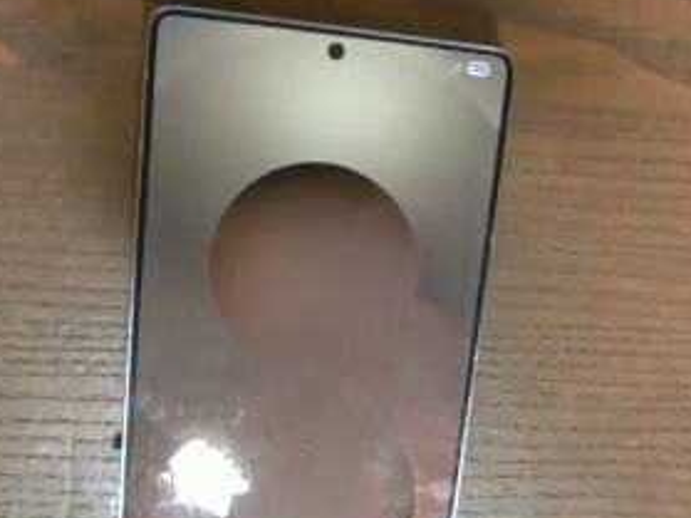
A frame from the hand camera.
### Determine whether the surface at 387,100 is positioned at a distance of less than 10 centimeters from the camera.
No.

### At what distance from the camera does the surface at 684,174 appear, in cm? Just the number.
19.2

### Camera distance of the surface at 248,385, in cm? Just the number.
18.1

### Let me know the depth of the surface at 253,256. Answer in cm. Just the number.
17.7

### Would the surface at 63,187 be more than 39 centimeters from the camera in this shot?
No.

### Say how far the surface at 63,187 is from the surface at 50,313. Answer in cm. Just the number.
2.9

